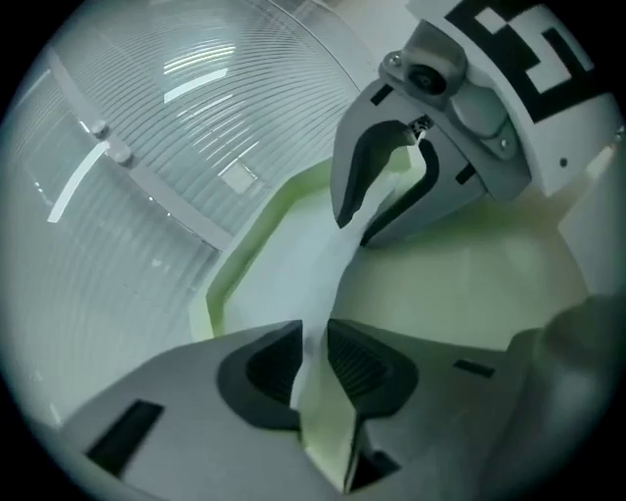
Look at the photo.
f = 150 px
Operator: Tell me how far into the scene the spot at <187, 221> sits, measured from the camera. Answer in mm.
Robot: I'd estimate 199 mm.
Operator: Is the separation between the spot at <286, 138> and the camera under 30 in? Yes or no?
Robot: yes
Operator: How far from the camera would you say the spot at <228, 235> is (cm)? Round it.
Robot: The depth is 25 cm.
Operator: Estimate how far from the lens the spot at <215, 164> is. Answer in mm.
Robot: That's 220 mm.
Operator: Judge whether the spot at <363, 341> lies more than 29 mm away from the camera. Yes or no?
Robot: yes
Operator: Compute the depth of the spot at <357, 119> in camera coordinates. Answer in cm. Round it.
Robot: 7 cm from the camera.
